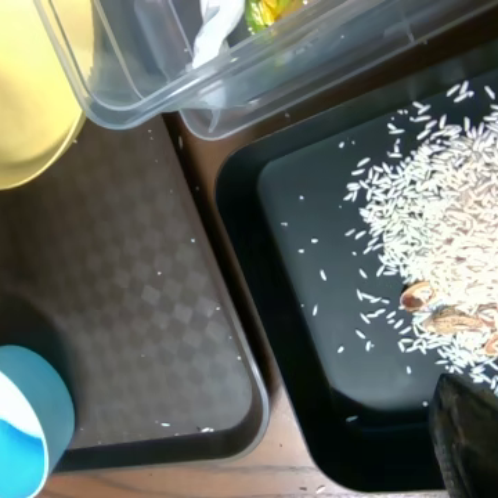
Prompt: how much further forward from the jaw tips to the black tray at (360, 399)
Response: about 5.0 inches

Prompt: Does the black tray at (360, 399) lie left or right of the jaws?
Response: right

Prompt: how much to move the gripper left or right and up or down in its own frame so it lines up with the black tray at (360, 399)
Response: 3.5 inches right / 4.5 inches down

